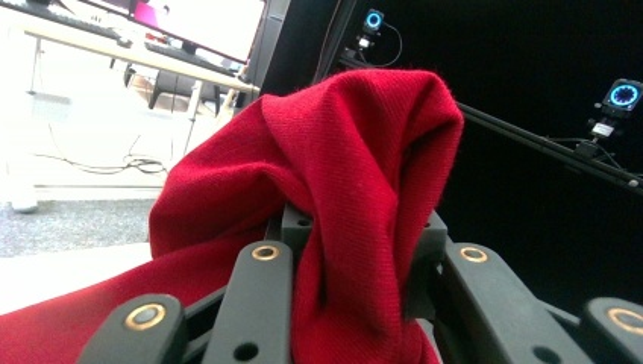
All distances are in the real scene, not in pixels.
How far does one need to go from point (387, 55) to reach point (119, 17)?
1.298m

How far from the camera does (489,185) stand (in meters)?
1.177

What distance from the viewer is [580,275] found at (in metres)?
1.034

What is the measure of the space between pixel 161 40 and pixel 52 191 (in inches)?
36.17

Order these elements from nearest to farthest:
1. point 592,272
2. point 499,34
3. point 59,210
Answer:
point 592,272
point 499,34
point 59,210

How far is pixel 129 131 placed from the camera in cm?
199.7

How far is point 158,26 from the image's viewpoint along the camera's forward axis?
1.646 metres

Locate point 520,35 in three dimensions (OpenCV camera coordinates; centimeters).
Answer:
(69.5, -50.4, 112.5)

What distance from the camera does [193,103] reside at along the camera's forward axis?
193.2 cm

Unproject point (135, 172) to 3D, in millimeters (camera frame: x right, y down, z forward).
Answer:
(-1115, -56, 1977)

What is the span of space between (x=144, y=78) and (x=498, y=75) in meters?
3.225

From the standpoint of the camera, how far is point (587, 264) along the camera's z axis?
3.350ft

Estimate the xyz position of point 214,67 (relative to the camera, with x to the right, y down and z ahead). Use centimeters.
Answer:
(-57.0, -61.7, 177.3)

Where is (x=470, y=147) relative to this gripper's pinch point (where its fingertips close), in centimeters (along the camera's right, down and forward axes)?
(54.4, -13.0, 109.1)

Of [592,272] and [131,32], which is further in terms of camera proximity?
[131,32]

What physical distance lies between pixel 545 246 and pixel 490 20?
32.30 inches

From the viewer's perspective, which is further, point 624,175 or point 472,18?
point 472,18

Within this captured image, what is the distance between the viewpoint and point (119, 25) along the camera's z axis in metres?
1.571

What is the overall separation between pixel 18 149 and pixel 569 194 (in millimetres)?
2302

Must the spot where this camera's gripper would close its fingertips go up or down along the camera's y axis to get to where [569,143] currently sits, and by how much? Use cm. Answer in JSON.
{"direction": "up", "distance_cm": 12.6}

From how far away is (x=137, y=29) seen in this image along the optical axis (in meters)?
1.611

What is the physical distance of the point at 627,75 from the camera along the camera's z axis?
96.2 centimetres

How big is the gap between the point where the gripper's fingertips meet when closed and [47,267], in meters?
0.471

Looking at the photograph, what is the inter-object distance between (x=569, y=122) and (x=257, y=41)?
4.839 feet

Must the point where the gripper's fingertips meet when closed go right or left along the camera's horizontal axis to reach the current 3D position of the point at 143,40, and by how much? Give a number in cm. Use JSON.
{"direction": "left", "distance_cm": 86.7}

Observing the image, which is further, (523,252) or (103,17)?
(103,17)

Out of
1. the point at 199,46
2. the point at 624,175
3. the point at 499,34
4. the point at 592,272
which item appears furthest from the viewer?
the point at 199,46
